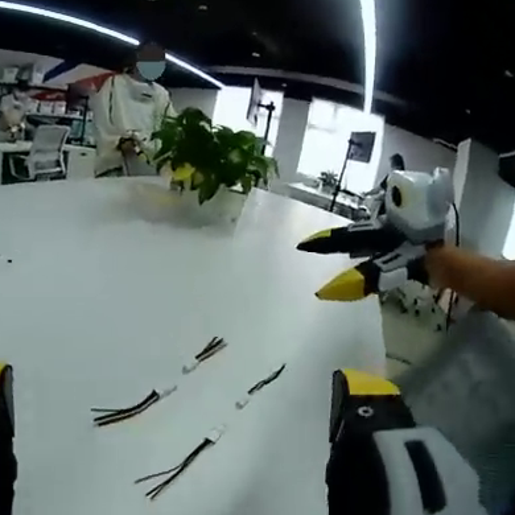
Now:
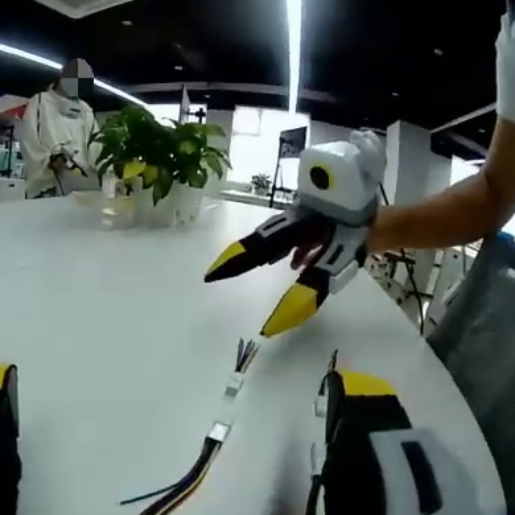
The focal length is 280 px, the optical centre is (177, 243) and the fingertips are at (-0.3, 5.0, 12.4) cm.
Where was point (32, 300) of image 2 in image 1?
[83, 281]
